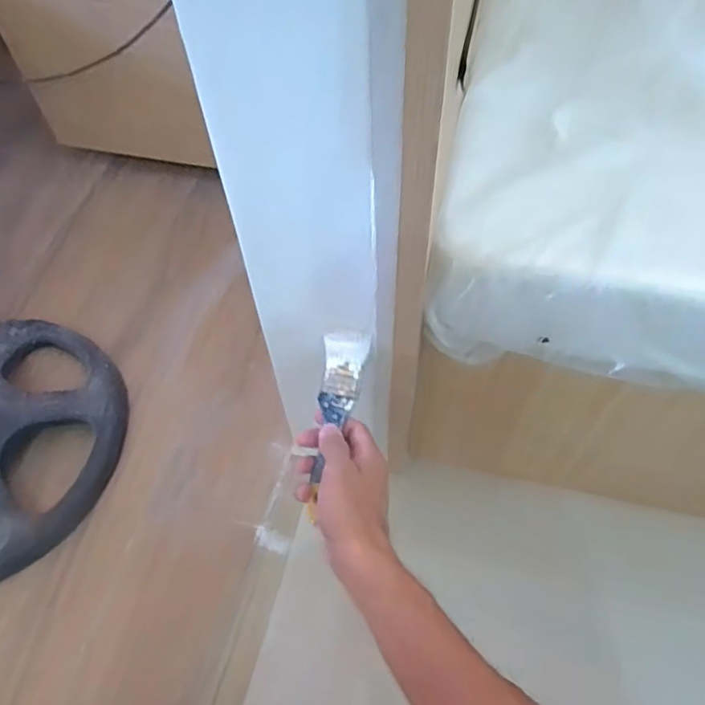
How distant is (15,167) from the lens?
1115 mm

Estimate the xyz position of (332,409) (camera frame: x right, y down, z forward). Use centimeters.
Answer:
(-1.8, 5.3, 50.0)

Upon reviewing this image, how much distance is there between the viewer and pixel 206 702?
2.008 feet

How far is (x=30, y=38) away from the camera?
0.908 meters

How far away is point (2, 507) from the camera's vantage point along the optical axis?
2.274 feet

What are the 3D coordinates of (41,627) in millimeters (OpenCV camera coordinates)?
(-376, 332, 659)

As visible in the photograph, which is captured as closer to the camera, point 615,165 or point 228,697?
point 615,165

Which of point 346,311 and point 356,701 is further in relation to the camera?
point 356,701

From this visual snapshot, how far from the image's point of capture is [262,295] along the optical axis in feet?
1.616

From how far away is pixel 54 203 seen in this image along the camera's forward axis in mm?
1065

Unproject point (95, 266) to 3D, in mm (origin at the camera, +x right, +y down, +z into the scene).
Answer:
(-460, -155, 980)

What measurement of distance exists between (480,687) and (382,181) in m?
0.323

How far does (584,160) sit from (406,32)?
0.256m

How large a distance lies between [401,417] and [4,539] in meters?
0.520

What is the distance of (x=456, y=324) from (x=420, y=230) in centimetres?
12.2

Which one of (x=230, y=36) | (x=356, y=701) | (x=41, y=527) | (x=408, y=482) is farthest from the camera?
(x=408, y=482)

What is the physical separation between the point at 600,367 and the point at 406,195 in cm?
24.7

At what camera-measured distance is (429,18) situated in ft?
0.881

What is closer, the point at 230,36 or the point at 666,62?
the point at 230,36

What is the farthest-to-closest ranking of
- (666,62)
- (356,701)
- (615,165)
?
(356,701), (666,62), (615,165)

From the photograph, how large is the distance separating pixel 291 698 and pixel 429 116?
61.2cm

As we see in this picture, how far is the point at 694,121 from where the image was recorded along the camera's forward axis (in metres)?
0.509

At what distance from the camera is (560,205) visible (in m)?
0.443
